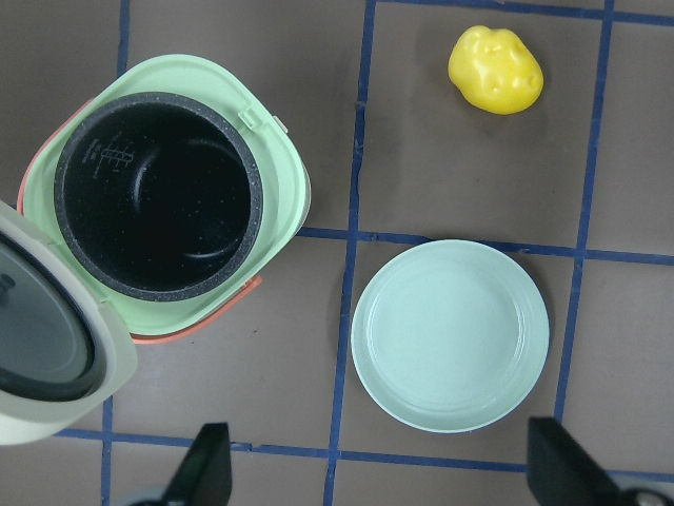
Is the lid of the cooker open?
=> Yes, it's open.
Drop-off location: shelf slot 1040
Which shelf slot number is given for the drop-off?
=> Slot 1040
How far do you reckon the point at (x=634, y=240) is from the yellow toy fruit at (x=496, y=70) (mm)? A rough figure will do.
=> 234 millimetres
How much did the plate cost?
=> The photo can't tell me what the plate cost.
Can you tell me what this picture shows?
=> An open cooker with a dark inner pot, a pale round plate and a lumpy yellow object sit on a grey surface marked with a grid of blue lines, with dark gripper tips at the bottom edge.
